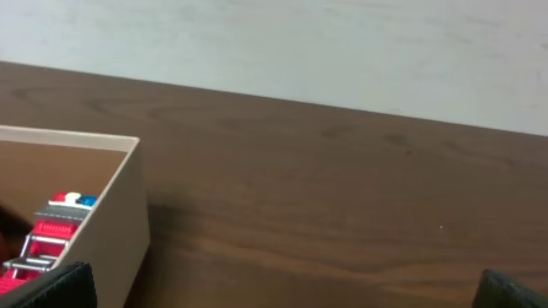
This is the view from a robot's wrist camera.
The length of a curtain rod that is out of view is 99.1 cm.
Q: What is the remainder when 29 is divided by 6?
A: The remainder is 5.
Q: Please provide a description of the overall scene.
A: A dark brown surface with a wood-grain pattern fills most of the view, with a pale surface beyond its far edge. On the left is part of an open box with light-coloured sides, holding a red object with silver and grey parts and a red, white and blue top. Dark gripper tips are visible at the lower left and lower right edges.
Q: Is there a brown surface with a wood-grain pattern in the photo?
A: Yes, there is.
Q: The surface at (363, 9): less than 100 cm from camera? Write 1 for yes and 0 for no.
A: 1
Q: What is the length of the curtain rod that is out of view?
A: 99.1 cm
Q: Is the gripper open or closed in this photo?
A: The gripper is open.
